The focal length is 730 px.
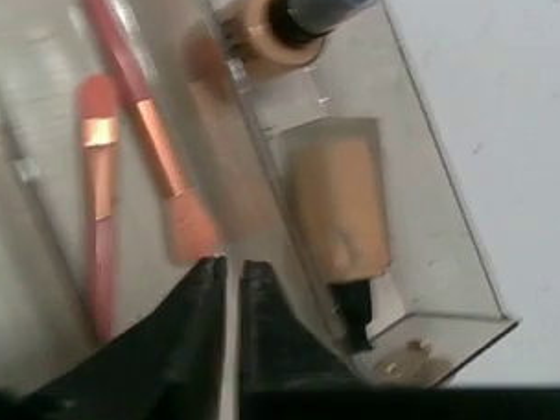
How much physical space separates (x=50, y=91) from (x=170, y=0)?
58 millimetres

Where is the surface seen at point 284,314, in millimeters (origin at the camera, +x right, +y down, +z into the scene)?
(1, 16, 110)

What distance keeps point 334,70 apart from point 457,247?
0.097 m

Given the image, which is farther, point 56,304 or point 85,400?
point 56,304

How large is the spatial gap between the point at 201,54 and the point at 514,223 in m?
0.214

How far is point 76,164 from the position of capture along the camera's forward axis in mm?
279

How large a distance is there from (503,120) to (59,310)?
262 millimetres

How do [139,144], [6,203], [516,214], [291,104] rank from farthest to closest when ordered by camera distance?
[516,214], [291,104], [139,144], [6,203]

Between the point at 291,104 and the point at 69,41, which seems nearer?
the point at 69,41

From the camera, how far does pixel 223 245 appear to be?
0.307m

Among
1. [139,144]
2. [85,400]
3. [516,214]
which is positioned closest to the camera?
[85,400]

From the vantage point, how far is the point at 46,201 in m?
0.272

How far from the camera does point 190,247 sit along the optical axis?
0.965 ft

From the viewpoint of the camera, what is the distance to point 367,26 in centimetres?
30.2

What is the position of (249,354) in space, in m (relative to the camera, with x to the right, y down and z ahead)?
(-0.004, 0.018, 0.093)

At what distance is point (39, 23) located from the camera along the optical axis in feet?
0.905

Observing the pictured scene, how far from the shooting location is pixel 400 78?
298 millimetres

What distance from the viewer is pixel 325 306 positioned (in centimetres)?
30.8

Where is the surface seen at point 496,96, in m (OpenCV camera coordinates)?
(0.120, -0.063, 0.405)

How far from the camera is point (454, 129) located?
386mm

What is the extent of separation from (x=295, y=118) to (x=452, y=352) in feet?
0.406

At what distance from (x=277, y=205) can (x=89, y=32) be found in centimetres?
10.5

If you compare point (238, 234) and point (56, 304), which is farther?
point (238, 234)
